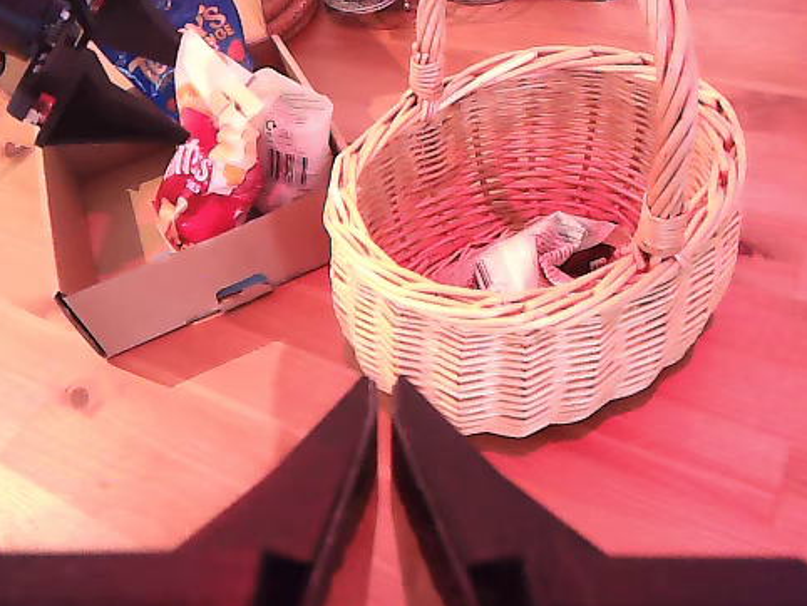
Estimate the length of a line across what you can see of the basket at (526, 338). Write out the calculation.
Real size ≈ 18.6 cm
Opposite edges: (404, 94), (739, 234)
Apparent size = √((739 − 404)² + (234 − 94)²) = 363 px
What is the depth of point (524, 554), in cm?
7.5
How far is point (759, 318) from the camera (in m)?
0.428
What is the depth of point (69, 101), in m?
0.431
